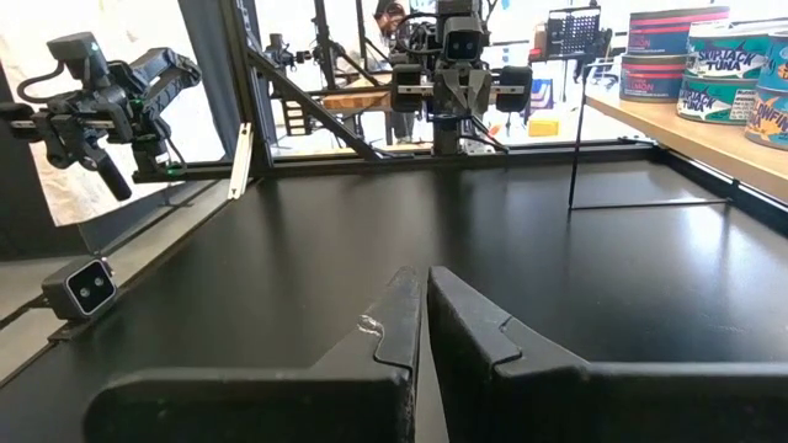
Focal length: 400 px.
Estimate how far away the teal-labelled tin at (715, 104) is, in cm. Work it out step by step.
Actual span ≈ 3.2 cm
Endpoints: (715, 122), (717, 80)
Apparent span = √((717 - 715)² + (122 - 80)²) = 42 px
Depth = focal length × actual span / apparent span = 400 × 3.2 / 42 = 30.5 cm
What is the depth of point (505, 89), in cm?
55.8
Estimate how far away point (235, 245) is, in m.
0.549
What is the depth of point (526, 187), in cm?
64.8
